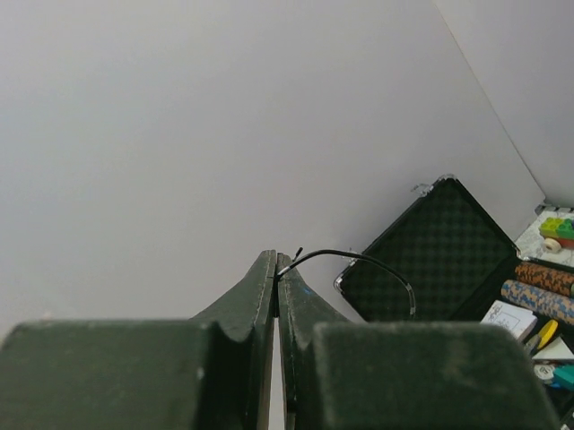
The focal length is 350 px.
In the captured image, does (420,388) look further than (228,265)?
No

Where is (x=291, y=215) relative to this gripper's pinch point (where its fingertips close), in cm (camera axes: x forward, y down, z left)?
(46.6, -2.3, -2.2)

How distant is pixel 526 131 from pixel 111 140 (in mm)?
757

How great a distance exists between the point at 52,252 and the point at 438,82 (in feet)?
2.38

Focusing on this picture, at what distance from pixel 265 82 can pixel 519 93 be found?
0.47m

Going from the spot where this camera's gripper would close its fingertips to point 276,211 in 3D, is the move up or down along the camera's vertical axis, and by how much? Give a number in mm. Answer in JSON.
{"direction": "up", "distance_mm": 29}

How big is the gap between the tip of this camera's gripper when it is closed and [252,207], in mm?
450

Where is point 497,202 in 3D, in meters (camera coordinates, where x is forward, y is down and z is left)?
(0.733, -0.034, -0.457)

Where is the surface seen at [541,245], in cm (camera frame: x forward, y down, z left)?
(67.2, 5.2, -50.5)

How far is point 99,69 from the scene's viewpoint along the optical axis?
1.668 ft

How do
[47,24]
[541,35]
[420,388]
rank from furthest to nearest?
1. [541,35]
2. [47,24]
3. [420,388]

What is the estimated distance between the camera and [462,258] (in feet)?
2.11

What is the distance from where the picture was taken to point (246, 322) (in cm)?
7.7

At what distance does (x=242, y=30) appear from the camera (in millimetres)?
556

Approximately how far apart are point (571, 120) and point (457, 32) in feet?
0.82

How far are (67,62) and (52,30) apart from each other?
0.04m

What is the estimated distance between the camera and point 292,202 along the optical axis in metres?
0.61

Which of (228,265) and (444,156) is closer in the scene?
(228,265)

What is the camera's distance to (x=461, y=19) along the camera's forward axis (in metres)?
0.62

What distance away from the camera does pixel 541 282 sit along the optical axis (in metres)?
0.57

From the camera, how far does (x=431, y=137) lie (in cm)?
67.3

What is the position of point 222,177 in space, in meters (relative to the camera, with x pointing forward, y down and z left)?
(0.576, -0.066, 0.093)

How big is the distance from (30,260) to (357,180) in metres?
0.54

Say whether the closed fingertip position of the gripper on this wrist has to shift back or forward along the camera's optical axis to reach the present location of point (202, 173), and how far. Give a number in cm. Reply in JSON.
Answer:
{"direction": "forward", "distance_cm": 41.6}

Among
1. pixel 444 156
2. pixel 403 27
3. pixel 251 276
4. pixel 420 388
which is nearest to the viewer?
pixel 420 388

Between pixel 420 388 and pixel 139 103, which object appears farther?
pixel 139 103

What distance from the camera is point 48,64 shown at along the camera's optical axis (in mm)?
491
